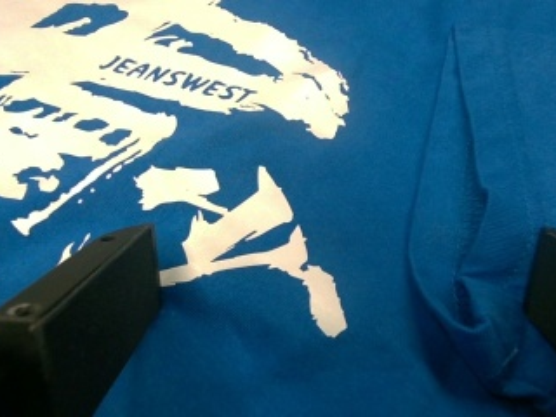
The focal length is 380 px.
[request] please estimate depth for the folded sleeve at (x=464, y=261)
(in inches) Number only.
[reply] 3.2
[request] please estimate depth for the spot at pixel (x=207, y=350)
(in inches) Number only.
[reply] 3.0
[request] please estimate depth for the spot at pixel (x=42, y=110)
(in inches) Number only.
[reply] 5.0
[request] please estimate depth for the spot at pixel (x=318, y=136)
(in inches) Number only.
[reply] 4.6
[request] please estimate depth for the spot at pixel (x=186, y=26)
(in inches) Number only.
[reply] 5.7
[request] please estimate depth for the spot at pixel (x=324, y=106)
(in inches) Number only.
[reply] 4.8
